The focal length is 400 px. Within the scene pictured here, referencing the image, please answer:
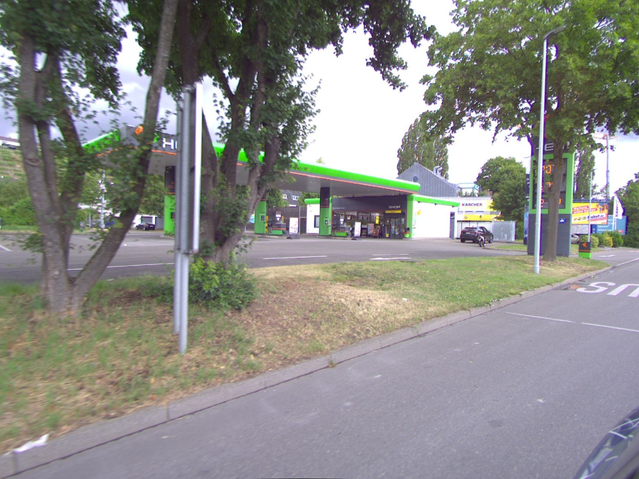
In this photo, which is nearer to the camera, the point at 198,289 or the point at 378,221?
the point at 198,289

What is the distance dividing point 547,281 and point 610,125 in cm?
930

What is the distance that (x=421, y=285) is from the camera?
30.6 ft

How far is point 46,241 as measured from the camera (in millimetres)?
4268

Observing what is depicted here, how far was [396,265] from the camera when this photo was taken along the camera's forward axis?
11412 mm

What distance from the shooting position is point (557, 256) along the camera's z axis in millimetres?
17703

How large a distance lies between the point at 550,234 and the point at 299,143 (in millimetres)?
16074

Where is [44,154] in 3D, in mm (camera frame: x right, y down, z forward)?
(-3012, -897, 4219)

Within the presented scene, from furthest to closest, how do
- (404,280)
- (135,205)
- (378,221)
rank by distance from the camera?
(378,221) → (404,280) → (135,205)

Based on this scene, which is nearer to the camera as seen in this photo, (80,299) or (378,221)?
(80,299)

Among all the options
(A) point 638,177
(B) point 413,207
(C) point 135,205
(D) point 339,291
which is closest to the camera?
(C) point 135,205

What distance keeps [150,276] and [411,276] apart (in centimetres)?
622

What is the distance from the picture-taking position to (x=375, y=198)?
41944 mm

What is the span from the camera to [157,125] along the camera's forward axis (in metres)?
4.35

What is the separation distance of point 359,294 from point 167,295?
350cm

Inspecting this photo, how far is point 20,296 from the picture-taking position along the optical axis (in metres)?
5.11

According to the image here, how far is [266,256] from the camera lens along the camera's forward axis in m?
12.6

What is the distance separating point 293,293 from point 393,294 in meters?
2.16

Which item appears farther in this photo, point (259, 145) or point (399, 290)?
point (399, 290)

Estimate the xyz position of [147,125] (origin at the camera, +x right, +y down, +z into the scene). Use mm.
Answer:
(-1882, -1203, 4254)

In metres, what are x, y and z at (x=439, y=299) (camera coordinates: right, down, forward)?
(2.33, 1.13, 7.84)

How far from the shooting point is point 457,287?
953cm

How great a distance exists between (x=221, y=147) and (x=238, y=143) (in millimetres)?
1275
